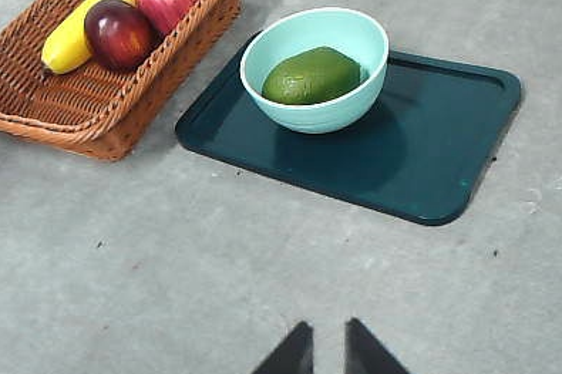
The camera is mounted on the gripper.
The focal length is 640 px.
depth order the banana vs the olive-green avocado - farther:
the banana
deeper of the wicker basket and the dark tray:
the wicker basket
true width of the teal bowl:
5 inches
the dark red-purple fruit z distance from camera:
22 inches
